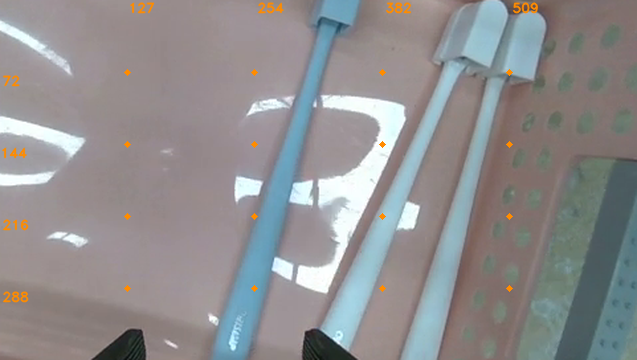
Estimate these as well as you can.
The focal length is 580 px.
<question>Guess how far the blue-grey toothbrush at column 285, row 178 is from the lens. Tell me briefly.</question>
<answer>Roughly 0.236 m.</answer>
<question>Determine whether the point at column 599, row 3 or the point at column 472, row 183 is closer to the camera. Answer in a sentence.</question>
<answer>The point at column 599, row 3 is closer.</answer>
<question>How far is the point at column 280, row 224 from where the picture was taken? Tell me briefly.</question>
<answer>Around 0.237 m.</answer>
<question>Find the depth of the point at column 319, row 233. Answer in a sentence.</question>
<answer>I'd say 0.247 m.</answer>
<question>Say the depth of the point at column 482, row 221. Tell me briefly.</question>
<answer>Approximately 0.253 m.</answer>
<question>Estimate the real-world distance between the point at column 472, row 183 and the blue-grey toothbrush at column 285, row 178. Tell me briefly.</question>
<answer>Straight line: 0.080 m.</answer>
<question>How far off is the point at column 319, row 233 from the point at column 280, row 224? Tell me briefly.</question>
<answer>Approximately 0.019 m.</answer>
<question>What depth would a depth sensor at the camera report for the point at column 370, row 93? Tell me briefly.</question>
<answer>0.247 m.</answer>
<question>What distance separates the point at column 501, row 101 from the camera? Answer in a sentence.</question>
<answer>I'd say 0.257 m.</answer>
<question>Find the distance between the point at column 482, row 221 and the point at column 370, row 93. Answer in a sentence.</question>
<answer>They're about 0.072 m apart.</answer>
